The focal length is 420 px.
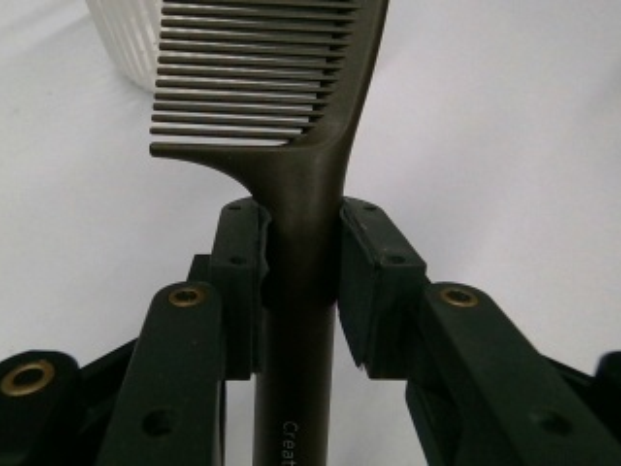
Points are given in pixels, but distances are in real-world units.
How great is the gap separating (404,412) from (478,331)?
0.113 metres

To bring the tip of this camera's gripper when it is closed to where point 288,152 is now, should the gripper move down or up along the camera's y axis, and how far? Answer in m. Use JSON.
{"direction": "up", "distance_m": 0.020}

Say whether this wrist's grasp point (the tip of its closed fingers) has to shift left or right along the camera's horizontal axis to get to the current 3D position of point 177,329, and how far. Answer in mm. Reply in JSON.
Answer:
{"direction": "left", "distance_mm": 20}

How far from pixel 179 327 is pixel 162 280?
0.126m

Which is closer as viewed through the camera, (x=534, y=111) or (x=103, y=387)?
(x=103, y=387)

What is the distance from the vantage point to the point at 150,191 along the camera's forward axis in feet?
0.665

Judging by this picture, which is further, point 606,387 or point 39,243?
point 39,243

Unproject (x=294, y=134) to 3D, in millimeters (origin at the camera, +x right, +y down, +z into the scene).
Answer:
(-4, -23, 99)

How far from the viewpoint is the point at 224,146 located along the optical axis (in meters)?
0.094

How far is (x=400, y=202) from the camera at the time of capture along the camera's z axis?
213 mm

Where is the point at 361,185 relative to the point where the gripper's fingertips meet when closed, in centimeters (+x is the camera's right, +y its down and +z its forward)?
(2.6, -2.6, 10.4)

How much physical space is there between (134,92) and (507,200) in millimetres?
210

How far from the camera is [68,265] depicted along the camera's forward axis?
180 mm

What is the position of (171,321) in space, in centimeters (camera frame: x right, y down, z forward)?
(-2.2, 1.4, 6.5)

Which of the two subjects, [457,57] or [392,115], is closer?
[392,115]

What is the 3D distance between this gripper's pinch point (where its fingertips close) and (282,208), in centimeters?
1.8

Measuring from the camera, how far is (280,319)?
9.9cm

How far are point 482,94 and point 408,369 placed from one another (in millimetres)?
220

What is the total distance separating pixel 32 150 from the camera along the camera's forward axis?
0.681ft

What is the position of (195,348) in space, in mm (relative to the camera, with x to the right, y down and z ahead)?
(-17, 17, 60)

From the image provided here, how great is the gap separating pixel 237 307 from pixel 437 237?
0.148 metres

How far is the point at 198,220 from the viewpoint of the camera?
7.77 inches

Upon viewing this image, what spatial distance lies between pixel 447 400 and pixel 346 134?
59 mm

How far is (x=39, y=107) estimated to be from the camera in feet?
0.729

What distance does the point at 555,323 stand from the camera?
7.51 inches

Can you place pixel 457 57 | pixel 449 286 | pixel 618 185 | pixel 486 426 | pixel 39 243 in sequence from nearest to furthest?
1. pixel 486 426
2. pixel 449 286
3. pixel 39 243
4. pixel 618 185
5. pixel 457 57

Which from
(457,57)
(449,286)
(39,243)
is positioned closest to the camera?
(449,286)
